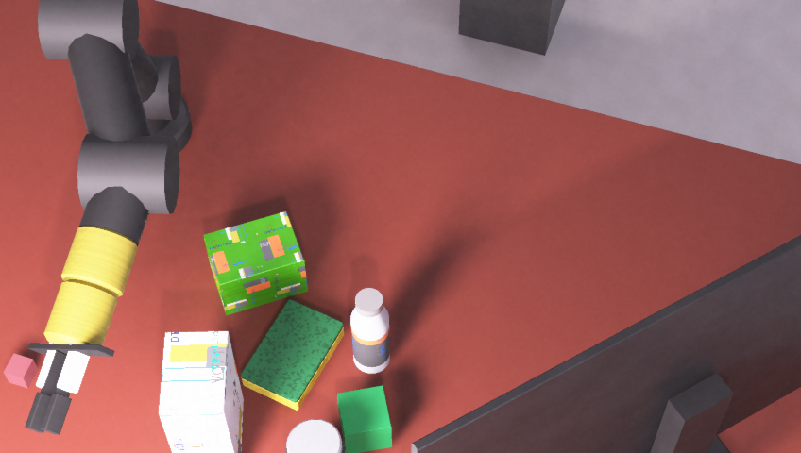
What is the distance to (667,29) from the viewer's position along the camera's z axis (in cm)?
285.6

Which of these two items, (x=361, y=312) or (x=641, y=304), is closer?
(x=361, y=312)

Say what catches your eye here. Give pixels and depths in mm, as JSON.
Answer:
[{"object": "box", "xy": [256, 262], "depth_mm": 1587}, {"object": "sponge", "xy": [293, 354], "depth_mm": 1572}]

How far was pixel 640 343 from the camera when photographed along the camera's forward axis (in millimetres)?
1112

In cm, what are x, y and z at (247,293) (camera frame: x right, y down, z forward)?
(-17.8, 7.8, 160.5)

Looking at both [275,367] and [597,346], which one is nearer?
[597,346]

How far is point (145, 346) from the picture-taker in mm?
1607

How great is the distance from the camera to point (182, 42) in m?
1.87

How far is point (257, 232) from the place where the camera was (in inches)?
63.40

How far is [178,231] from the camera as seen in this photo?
1.70 m

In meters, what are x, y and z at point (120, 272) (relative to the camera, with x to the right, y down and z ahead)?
(-0.278, 0.046, 1.368)

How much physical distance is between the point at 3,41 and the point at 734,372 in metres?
1.10

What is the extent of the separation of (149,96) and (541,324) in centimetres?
54.5

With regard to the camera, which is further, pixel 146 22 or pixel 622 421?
pixel 146 22

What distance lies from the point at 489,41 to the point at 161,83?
1.28 metres

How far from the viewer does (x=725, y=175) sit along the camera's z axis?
173.8 centimetres

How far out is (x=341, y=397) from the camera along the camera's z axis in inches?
59.48

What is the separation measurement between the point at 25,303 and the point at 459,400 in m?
0.53
